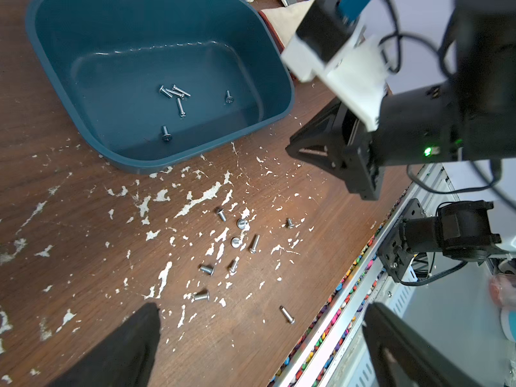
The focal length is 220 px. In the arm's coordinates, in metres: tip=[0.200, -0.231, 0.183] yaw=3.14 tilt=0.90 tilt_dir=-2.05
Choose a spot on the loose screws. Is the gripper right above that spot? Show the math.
Loose screws: at (239, 241)
Going straight down, the gripper lands at: (183, 283)
Gap right in the picture ≈ 0.063 m
Gap up in the picture ≈ 0.044 m
Picture right, in the arm's axes = (cos(yaw), sin(yaw)) = (cos(3.14), sin(3.14)) = (-1.000, 0.002)
Picture up, in the arm's axes = (-sin(yaw), cos(yaw)) = (-0.002, -1.000)
Move = gap right × picture right + gap up × picture up = 0.063 × (-1.000, 0.002) + 0.044 × (-0.002, -1.000) = (-0.063, -0.044) m
Goal = tip + move = (0.200, -0.231) + (-0.063, -0.044) = (0.137, -0.275) m
Length of the move = √((-0.063)² + (-0.044)²) = 0.077 m
Lined up (within 0.02 m)? 0.077 ≥ 0.02, so no
